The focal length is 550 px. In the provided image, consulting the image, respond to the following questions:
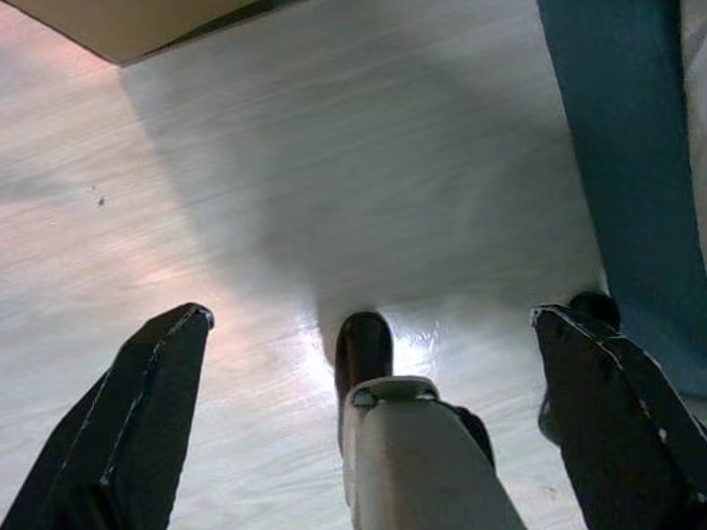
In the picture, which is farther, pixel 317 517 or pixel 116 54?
pixel 317 517

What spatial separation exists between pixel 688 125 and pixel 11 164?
0.671m

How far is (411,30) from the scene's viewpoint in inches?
24.28

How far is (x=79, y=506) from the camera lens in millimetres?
66

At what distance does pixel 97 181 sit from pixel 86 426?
60.3 centimetres

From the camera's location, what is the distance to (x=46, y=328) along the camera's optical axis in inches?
24.30

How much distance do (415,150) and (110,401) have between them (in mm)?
577

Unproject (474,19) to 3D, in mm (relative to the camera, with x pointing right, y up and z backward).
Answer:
(136, 278, -624)

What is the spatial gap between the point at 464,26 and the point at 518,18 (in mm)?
63

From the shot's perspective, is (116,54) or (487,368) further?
(487,368)

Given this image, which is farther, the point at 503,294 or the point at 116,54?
the point at 503,294

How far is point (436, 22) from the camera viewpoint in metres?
0.620

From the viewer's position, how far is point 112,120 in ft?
1.981

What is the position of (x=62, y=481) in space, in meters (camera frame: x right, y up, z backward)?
(-0.036, -0.027, -0.066)

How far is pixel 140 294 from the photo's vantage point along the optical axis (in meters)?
0.624

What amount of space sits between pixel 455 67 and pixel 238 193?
0.928 ft

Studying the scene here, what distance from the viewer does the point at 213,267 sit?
62.3 centimetres

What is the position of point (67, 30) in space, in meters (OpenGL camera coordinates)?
(-0.241, 0.198, -0.453)

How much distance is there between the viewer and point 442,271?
641 millimetres

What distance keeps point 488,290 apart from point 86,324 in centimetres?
46.8

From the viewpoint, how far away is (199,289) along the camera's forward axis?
24.65 inches
